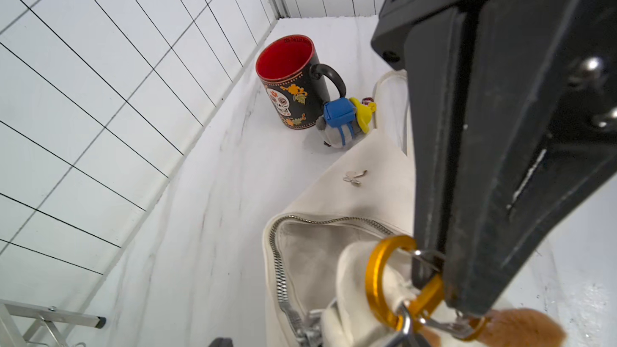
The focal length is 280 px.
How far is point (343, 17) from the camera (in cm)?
63.8
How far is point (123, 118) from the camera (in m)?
0.496
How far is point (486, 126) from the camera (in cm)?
7.2
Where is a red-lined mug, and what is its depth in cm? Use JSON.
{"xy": [287, 61], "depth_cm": 50.9}
